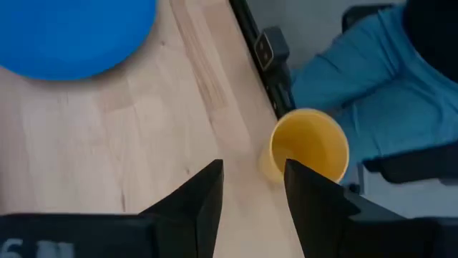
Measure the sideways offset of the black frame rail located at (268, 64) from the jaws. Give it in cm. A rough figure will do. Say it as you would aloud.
right: four centimetres
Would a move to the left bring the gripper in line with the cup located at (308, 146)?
no
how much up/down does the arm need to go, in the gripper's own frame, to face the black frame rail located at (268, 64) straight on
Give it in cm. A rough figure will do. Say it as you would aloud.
up: three centimetres
